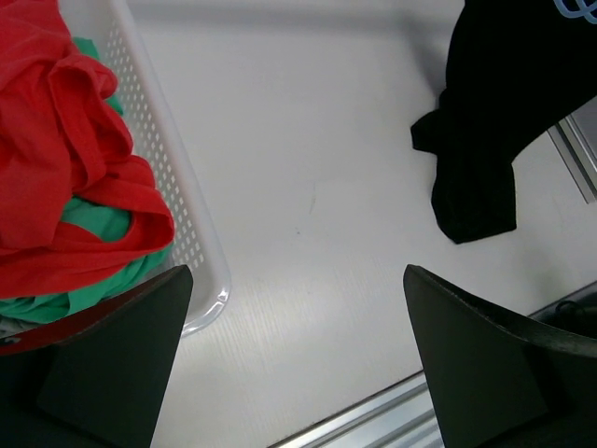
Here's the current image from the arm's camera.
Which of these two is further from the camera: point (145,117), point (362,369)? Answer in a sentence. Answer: Comparing point (145,117) with point (362,369), the object at greater depth is point (362,369).
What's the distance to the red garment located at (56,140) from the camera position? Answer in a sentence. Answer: The distance between the lens and the red garment located at (56,140) is 22.9 cm.
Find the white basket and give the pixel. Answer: (187,215)
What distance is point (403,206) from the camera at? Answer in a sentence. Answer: The camera is separated from point (403,206) by 51.0 cm.
